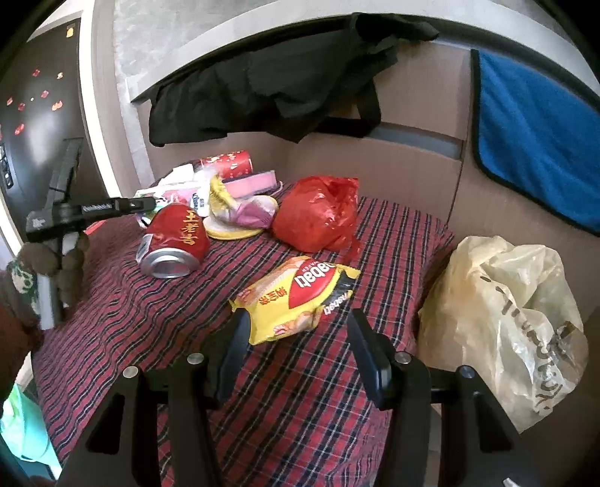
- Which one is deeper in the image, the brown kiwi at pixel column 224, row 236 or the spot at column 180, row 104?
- I don't see a brown kiwi.
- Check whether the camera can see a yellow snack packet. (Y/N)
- Y.
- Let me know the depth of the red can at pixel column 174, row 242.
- 21.2 centimeters.
